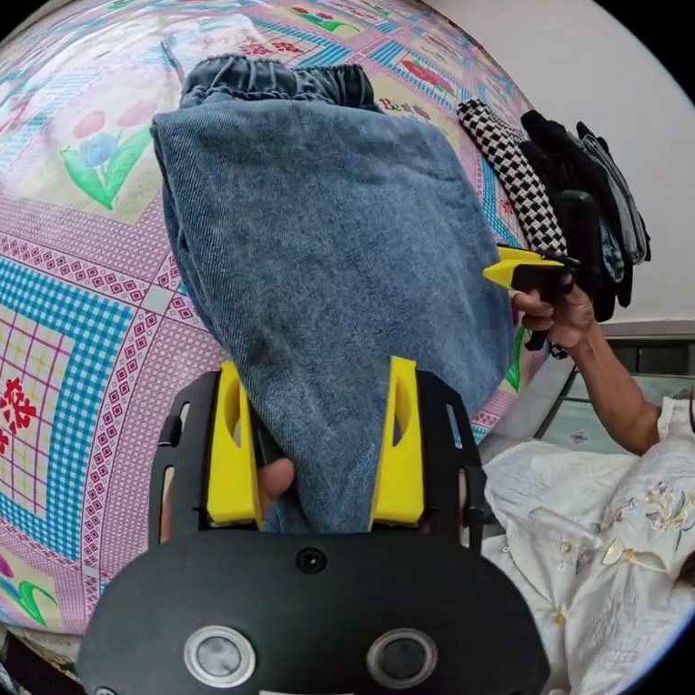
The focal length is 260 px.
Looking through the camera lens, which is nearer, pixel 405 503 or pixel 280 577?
pixel 280 577

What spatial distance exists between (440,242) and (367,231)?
7.8cm

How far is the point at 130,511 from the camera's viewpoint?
4.80 inches

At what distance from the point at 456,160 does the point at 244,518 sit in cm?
31.6

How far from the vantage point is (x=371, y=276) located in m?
0.167

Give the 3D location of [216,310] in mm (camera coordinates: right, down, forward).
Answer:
(-59, -18, 106)

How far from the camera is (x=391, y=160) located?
0.580 feet

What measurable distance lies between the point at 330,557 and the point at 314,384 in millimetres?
103

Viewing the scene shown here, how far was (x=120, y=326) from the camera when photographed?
0.131 m

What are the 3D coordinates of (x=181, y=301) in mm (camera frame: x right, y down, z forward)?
(-113, -33, 152)

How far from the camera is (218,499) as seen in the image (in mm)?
58

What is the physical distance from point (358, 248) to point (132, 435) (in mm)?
201

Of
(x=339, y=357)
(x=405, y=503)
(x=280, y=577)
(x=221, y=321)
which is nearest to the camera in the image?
(x=280, y=577)

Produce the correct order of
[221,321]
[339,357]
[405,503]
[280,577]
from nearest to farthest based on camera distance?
[280,577]
[405,503]
[221,321]
[339,357]

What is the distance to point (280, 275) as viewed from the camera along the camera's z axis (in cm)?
12.9

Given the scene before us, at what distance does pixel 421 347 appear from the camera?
0.192 metres

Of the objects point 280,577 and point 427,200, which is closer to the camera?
point 280,577

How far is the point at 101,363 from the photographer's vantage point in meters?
0.123

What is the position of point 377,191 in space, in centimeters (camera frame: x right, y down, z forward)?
(2.4, -11.3, 16.8)

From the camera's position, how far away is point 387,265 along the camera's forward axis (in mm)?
173

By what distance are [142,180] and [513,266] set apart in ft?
1.079

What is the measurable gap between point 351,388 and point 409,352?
0.182ft

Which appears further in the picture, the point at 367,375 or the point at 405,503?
the point at 367,375
